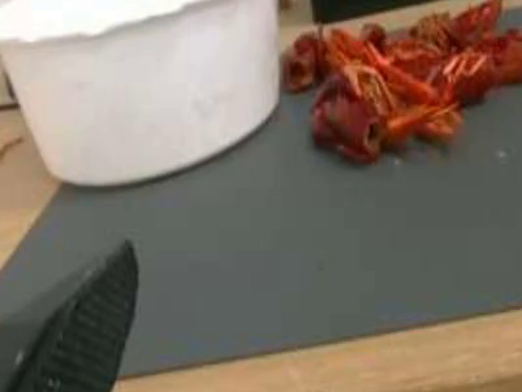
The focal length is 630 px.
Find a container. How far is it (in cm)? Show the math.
Location: (142, 64)
Endpoints: (20, 103), (276, 32)
Size in pixels = √((276 - 20)² + (103 - 32)²) = 266 px
Actual size ≈ 17.8 cm
Depth = focal length × actual size / size in pixels = 630 × 17.8 / 266 = 42.2 cm
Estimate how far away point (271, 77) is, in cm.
47.9
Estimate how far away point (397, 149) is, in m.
0.412
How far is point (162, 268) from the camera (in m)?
0.345
